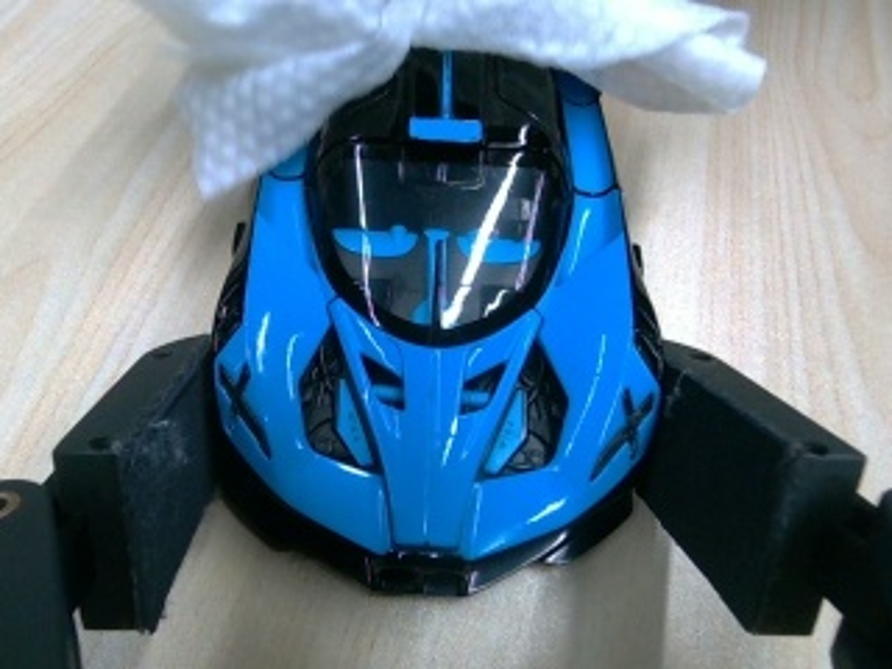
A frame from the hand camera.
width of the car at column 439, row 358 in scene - 6.1 cm
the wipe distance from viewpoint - 8.5 cm
